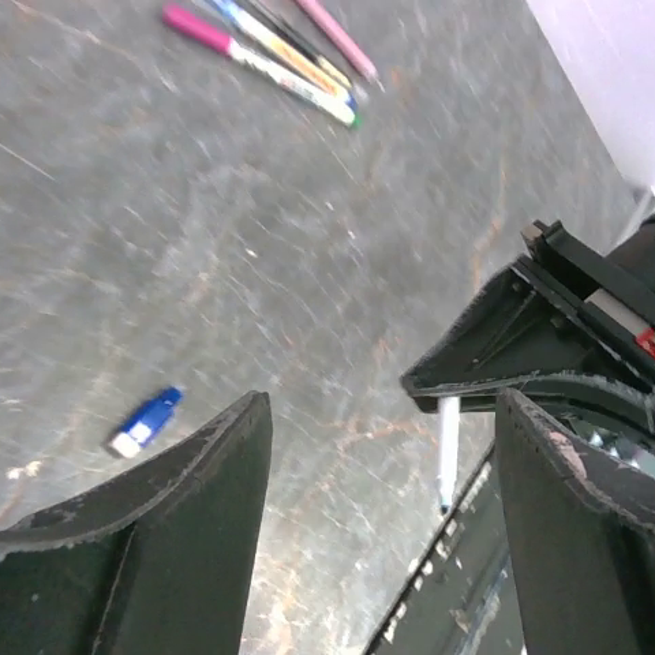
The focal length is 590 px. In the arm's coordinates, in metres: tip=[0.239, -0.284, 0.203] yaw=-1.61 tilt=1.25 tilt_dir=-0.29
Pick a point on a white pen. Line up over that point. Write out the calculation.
White pen: pixel (450, 403)
Spot straight below the gripper: (151, 454)
Error right in the picture ≈ 0.104 m
Error up in the picture ≈ 0.021 m
Picture right, in the arm's axes = (cos(yaw), sin(yaw)) = (cos(-1.61), sin(-1.61)) = (-0.039, -0.999)
Picture up, in the arm's axes = (-sin(yaw), cos(yaw)) = (0.999, -0.039)
Move = error right * picture right + error up * picture up = 0.104 * (-0.039, -0.999) + 0.021 * (0.999, -0.039) = (0.017, -0.105) m
New position = tip + move = (0.239, -0.284) + (0.017, -0.105) = (0.256, -0.389) m
Distance to move = sqrt(0.017^2 + (-0.105)^2) = 0.106 m
Lined up already (within 0.02 m)? 0.106 >= 0.02, so no
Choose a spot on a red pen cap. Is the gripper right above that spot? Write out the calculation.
Red pen cap: pixel (190, 30)
Spot straight below the gripper: (151, 454)
Error right in the picture ≈ -0.009 m, ignoring height (the point only appears right of the landing spot because of the viewpoint)
Error up in the picture ≈ 0.247 m
Picture right, in the arm's axes = (cos(yaw), sin(yaw)) = (cos(-1.61), sin(-1.61)) = (-0.039, -0.999)
Picture up, in the arm's axes = (-sin(yaw), cos(yaw)) = (0.999, -0.039)
Move = error right * picture right + error up * picture up = -0.009 * (-0.039, -0.999) + 0.247 * (0.999, -0.039) = (0.247, -0.001) m
New position = tip + move = (0.239, -0.284) + (0.247, -0.001) = (0.486, -0.285) m
Distance to move = sqrt(0.247^2 + (-0.001)^2) = 0.247 m
Lined up (within 0.02 m)? 0.247 >= 0.02, so no
